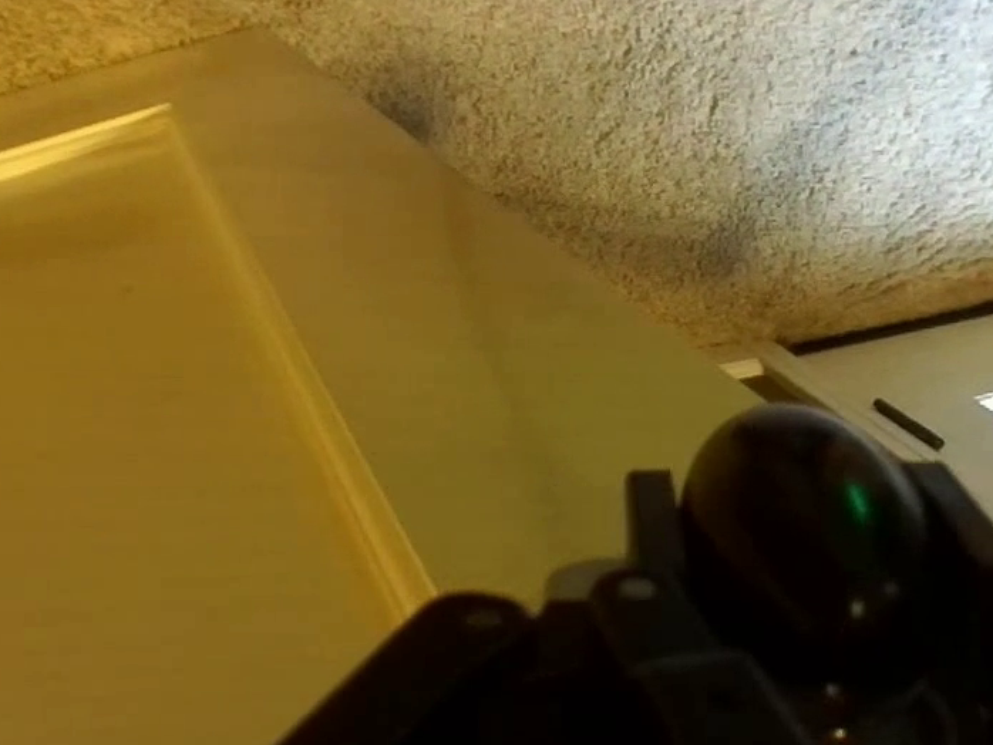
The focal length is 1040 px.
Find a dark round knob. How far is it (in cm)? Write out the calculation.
Location: (804, 522)
Opposite edges: (685, 535), (927, 548)
Span in pixels = √((927 - 685)² + (548 - 535)²) = 242 px
Physical span ≈ 3.3 cm
Distance = focal length · physical span / span in pixels = 1040 · 3.3 / 242 = 14.2 cm
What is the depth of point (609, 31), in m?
1.080
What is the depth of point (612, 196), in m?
1.164
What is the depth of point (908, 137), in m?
1.283
